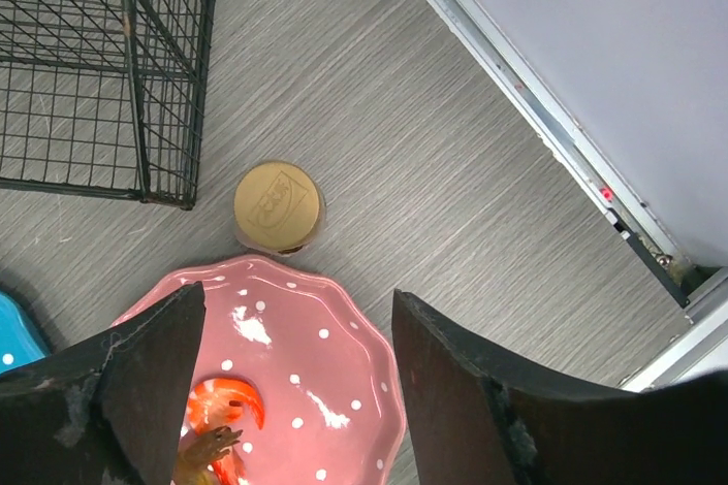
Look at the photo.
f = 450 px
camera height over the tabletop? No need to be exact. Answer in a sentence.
The camera is 294 mm above the tabletop.
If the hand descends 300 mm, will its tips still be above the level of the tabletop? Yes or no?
no
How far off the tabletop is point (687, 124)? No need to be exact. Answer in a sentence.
Relative to the tabletop, the height of point (687, 124) is 32 mm.
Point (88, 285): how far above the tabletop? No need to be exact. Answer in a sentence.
Relative to the tabletop, the height of point (88, 285) is 0 mm.
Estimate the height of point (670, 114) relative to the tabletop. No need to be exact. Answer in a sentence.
Point (670, 114) is 27 mm above the tabletop.
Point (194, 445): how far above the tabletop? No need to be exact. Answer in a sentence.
Point (194, 445) is 29 mm above the tabletop.
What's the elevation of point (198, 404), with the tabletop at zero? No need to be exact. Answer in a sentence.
Relative to the tabletop, the height of point (198, 404) is 18 mm.
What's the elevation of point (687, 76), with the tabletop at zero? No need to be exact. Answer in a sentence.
Relative to the tabletop, the height of point (687, 76) is 52 mm.
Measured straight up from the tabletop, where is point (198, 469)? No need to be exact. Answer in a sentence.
Measured up from the tabletop, point (198, 469) is at 32 mm.
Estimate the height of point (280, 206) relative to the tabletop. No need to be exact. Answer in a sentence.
Point (280, 206) is 0 mm above the tabletop.
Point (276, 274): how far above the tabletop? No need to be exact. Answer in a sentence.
Relative to the tabletop, the height of point (276, 274) is 16 mm.
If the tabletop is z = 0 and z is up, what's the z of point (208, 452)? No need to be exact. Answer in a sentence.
Point (208, 452) is 35 mm above the tabletop.
